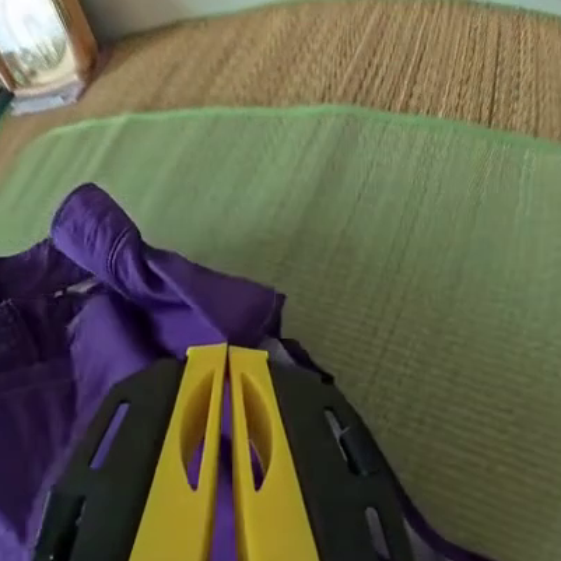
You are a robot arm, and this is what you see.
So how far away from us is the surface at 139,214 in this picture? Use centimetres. 41.0 cm
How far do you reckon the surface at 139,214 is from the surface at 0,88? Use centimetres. 74.3 cm
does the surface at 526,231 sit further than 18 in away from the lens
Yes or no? no
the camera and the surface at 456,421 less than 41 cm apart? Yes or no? yes
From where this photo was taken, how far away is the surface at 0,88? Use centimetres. 75.5 cm
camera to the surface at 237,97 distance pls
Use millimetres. 454 mm
